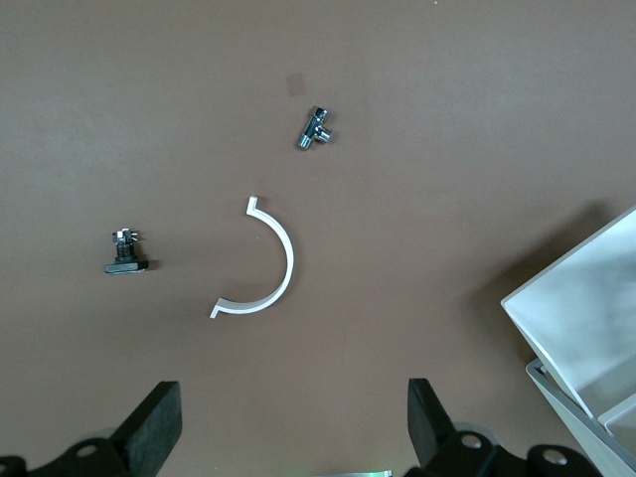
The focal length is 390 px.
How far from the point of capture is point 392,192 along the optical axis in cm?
56.1

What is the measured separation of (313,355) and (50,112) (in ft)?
1.712

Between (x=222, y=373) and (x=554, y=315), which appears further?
(x=222, y=373)

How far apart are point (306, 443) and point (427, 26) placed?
0.667 m

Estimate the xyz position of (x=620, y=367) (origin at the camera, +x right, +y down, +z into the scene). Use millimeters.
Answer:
(420, 174, 535)

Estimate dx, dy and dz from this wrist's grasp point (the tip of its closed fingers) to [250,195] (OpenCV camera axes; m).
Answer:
(-0.092, -0.131, 0.396)

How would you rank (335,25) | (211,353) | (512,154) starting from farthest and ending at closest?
(211,353), (512,154), (335,25)

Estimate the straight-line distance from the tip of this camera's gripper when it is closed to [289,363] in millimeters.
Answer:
473

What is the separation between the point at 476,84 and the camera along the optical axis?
530 millimetres

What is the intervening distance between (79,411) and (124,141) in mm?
451

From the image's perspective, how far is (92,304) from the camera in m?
0.594

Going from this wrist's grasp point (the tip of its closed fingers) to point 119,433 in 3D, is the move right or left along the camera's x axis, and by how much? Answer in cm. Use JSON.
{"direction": "left", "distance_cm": 5.1}

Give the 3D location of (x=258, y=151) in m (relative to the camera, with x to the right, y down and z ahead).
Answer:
(-0.088, -0.130, 0.547)

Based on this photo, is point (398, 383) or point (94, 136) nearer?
point (94, 136)

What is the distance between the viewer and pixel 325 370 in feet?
2.034

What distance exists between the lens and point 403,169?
55.4 centimetres

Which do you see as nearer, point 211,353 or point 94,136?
point 94,136

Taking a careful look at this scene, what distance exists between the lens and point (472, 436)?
0.346 feet

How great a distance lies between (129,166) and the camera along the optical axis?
551mm

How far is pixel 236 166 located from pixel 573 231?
1.675ft

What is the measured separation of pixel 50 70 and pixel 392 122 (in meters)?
0.476

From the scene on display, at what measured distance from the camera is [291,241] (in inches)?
22.68

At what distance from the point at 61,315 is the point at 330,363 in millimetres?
430

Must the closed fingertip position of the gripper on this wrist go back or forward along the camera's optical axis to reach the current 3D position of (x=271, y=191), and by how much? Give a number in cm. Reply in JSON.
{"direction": "forward", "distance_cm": 39.5}

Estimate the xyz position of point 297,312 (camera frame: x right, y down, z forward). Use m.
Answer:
(-0.036, 0.108, 0.599)

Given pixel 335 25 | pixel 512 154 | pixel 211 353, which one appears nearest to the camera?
pixel 335 25

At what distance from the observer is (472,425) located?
0.641m
